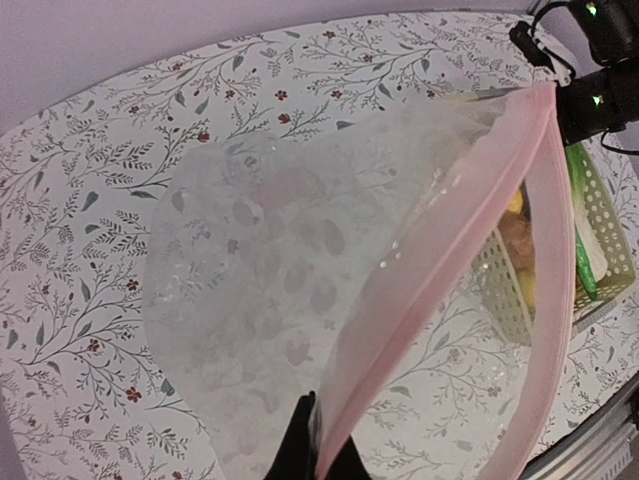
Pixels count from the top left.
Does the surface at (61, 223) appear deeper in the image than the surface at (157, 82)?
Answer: No.
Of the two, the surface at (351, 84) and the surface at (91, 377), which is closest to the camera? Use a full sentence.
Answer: Looking at the surface at (351, 84) and the surface at (91, 377), the camera sits closer to the surface at (91, 377).
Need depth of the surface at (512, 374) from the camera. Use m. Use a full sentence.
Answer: In camera coordinates, the surface at (512, 374) has a depth of 0.341 metres.
